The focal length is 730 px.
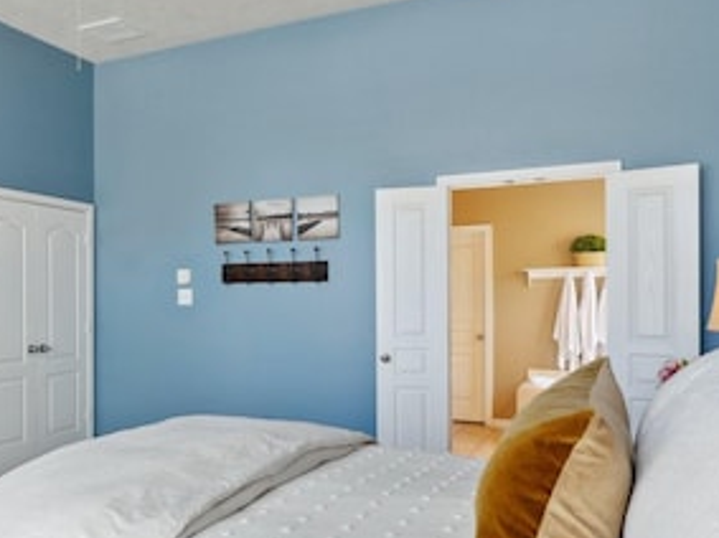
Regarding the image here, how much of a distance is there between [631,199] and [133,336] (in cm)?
345

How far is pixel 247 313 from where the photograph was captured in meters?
5.21

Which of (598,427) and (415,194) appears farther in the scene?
(415,194)

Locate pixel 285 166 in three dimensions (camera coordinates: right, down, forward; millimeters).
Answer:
(-553, -718, 5168)

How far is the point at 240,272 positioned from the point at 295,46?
5.31 ft

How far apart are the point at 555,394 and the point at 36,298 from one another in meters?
4.14

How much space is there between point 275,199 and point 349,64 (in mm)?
1015

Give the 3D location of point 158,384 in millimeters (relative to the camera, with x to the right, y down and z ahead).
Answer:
(-1553, 894, 5363)

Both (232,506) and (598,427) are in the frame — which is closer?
(598,427)

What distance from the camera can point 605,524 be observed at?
1417 millimetres

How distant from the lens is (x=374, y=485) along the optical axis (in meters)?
2.18

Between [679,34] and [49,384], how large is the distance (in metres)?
4.50

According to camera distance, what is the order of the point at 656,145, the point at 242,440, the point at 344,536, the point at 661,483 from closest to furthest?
1. the point at 661,483
2. the point at 344,536
3. the point at 242,440
4. the point at 656,145

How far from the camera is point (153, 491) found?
1.69 metres

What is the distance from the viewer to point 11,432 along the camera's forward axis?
4.61 metres

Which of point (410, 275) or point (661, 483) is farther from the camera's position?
point (410, 275)

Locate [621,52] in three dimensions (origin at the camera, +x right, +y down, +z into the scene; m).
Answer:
(1.38, -1.20, 4.60)

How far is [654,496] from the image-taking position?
134cm

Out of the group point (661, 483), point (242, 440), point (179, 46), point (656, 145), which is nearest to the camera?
point (661, 483)

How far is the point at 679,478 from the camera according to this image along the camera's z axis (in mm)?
1297

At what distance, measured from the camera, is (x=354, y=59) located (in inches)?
198

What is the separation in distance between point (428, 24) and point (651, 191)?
167cm

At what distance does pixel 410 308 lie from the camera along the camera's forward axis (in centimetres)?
478
